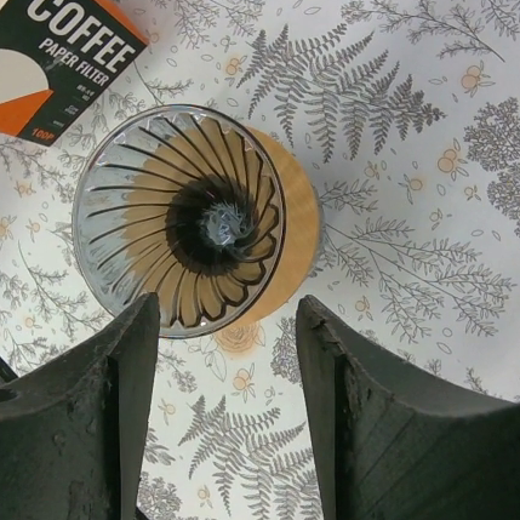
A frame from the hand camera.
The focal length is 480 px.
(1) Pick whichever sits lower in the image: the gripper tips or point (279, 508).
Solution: point (279, 508)
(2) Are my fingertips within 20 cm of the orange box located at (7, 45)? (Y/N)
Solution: N
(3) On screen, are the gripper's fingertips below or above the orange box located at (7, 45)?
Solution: below
